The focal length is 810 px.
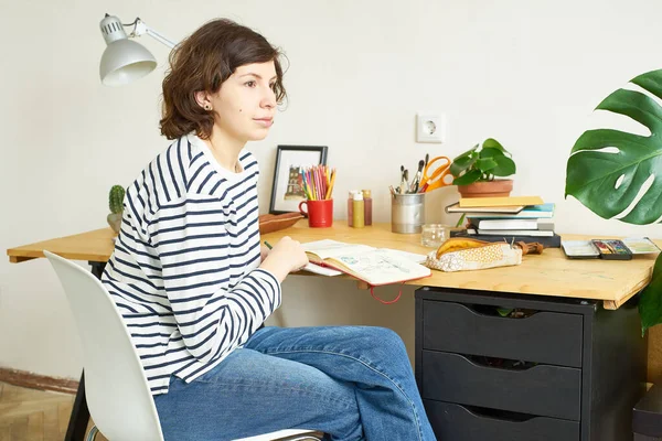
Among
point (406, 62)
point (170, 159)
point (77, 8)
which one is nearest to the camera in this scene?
point (170, 159)

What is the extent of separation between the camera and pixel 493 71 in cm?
205

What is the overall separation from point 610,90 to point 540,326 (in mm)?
752

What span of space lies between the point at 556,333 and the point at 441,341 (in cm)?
22

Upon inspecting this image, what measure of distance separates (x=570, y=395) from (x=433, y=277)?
13.0 inches

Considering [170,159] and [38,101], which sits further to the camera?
[38,101]

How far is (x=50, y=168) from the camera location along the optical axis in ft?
9.06

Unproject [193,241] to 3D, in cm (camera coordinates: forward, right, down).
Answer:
(128, -22, 3)

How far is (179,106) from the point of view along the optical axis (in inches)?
56.8

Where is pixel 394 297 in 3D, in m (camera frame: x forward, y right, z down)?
(2.26, 0.18, 0.21)

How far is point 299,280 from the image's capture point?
2424mm

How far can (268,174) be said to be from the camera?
7.95 feet

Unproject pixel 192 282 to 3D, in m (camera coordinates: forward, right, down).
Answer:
(1.27, -0.22, 0.10)

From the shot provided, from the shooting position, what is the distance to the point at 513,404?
1488 mm

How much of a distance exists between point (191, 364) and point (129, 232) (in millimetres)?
248

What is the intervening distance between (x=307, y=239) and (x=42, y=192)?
1.27 m

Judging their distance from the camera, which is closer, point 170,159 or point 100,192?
point 170,159

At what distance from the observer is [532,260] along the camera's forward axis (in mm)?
1682

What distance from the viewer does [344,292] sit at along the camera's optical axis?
2.35 m

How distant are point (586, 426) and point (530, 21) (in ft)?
3.37

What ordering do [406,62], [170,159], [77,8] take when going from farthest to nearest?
[77,8], [406,62], [170,159]

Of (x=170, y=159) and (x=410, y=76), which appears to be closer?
(x=170, y=159)

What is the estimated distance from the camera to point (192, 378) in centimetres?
134
